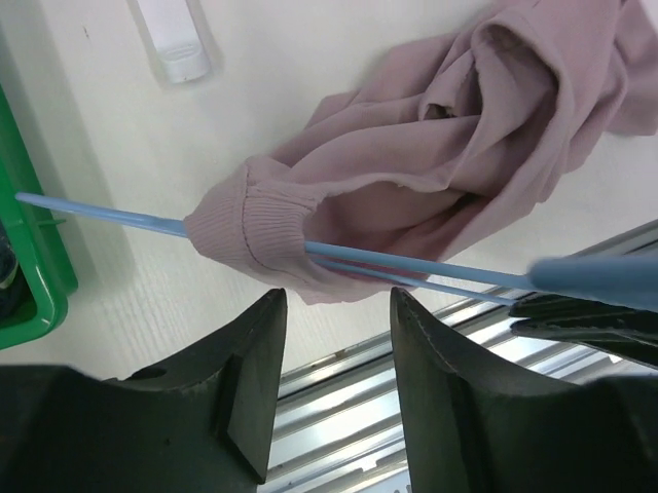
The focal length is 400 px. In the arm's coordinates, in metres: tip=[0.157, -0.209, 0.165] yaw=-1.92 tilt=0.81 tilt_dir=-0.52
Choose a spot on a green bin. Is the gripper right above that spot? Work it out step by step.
Green bin: pixel (31, 226)
Spot straight below the gripper: (330, 290)
Error right in the picture ~ -0.154 m
Error up in the picture ~ 0.026 m
Picture right, in the arm's axes = (cos(yaw), sin(yaw)) = (cos(-1.92), sin(-1.92)) = (-0.342, -0.940)
Picture up, in the arm's axes = (-sin(yaw), cos(yaw)) = (0.940, -0.342)
Move = error right * picture right + error up * picture up = -0.154 * (-0.342, -0.940) + 0.026 * (0.940, -0.342) = (0.077, 0.136) m
Goal = tip + move = (0.157, -0.209) + (0.077, 0.136) = (0.234, -0.073) m
Length of the move = sqrt(0.077**2 + 0.136**2) = 0.156 m
Lined up (within 0.02 m)? 0.156 >= 0.02, so no
